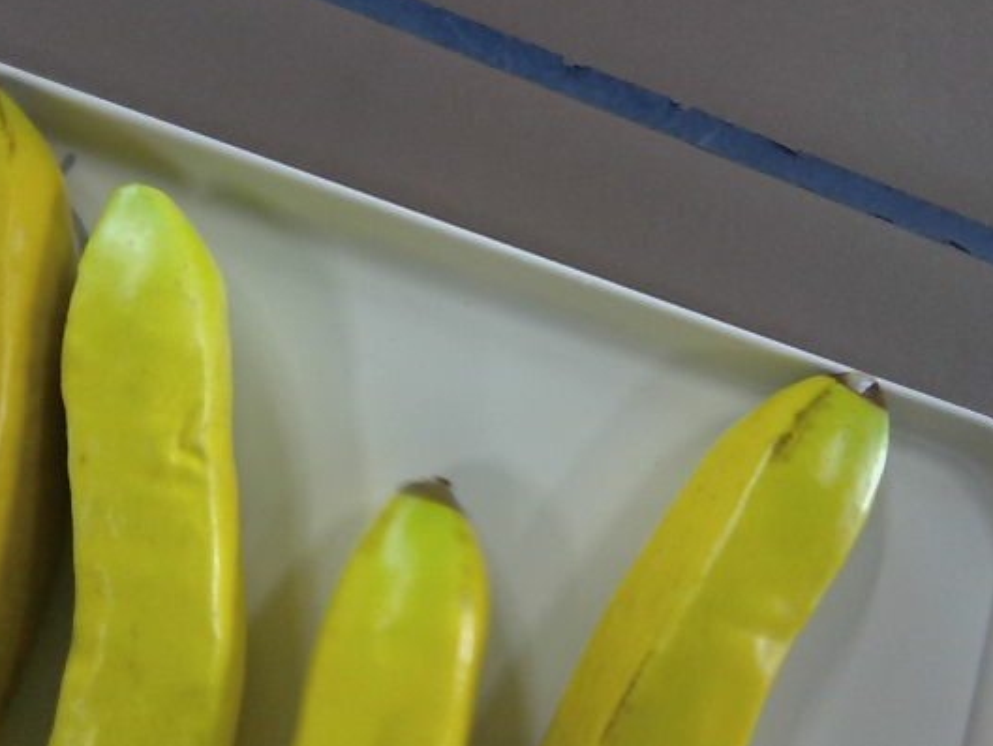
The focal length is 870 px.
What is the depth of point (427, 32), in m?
0.22
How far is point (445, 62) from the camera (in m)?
0.22
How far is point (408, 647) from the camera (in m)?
0.16
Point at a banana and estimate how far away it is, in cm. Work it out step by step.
Position in the image: (667, 690)
Opposite edges: (640, 553), (797, 633)
Span in the image = √((797 - 640)² + (633 - 553)²) = 176 px
Real span ≈ 3.6 cm
Distance = focal length × real span / span in the image = 870 × 3.6 / 176 = 17.8 cm
